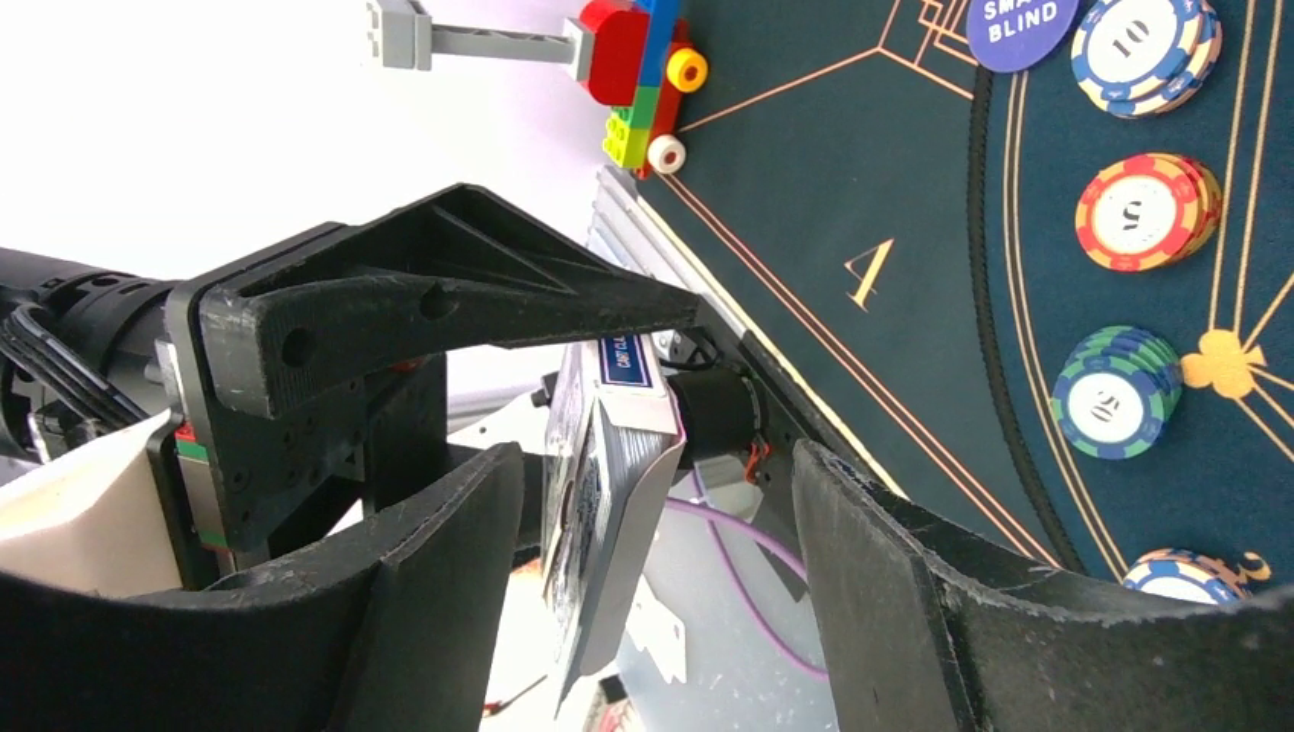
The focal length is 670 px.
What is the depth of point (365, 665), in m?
0.071
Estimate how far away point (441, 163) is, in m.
0.594
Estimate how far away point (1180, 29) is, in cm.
21.5
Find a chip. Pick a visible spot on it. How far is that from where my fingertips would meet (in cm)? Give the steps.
Where the fingertips would meet: pixel (650, 492), depth ~ 14.8 cm
Chip: pixel (1139, 209), depth ~ 23.3 cm
Ahead = object depth - fingertip depth = 23.3 - 14.8 = 8.5 cm
Right of the fingertips ~ 17.3 cm
Down from the fingertips ~ -8.5 cm
Total distance = sqrt(ahead**2 + right**2 + down**2) = sqrt(8.5**2 + 17.3**2 + (-8.5)**2) = 21.1 cm
